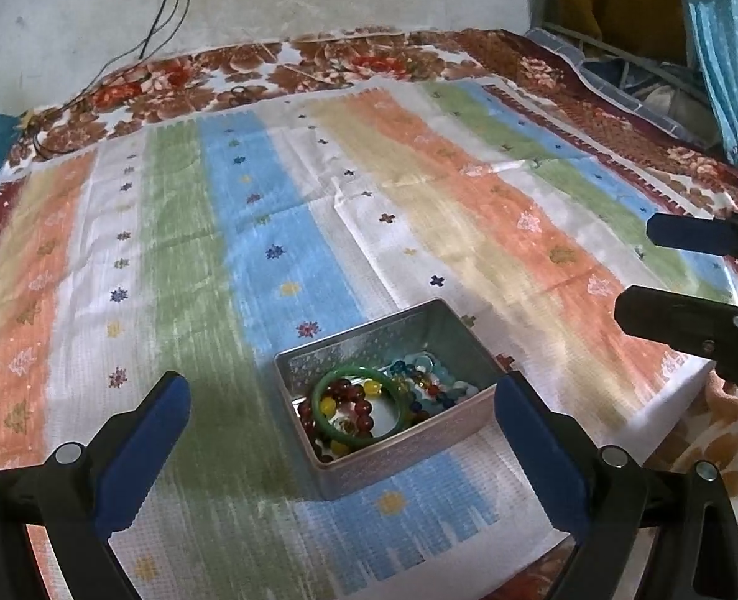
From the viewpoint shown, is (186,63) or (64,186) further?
(186,63)

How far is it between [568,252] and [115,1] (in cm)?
113.2

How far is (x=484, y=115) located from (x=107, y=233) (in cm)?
76.4

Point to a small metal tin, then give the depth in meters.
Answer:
[401, 458], 0.244 meters

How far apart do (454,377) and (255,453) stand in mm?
171

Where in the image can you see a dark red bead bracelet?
(357, 397)

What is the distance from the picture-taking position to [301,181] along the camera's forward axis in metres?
0.515

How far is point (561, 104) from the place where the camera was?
34.65 inches

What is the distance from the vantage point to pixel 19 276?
1.184 ft

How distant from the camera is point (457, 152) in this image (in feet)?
2.003

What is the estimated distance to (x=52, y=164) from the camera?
557 millimetres

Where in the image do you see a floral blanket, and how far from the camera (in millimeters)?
[311,63], 830 millimeters

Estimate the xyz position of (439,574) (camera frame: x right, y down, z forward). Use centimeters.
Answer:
(5.0, 18.3, 20.4)

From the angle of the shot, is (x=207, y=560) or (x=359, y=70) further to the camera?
(x=359, y=70)

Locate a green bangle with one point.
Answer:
(336, 428)

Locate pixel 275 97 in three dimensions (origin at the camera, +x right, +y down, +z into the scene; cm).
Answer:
(-20.4, -44.8, 74.4)

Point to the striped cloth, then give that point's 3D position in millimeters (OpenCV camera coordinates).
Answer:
(224, 247), at (-171, -61, 425)

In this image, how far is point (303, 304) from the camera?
376 mm

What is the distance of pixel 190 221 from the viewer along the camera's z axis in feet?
1.495

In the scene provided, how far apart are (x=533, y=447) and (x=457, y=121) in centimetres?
75.2

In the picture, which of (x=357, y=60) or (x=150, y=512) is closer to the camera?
(x=150, y=512)

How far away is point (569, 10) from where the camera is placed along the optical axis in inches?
35.46
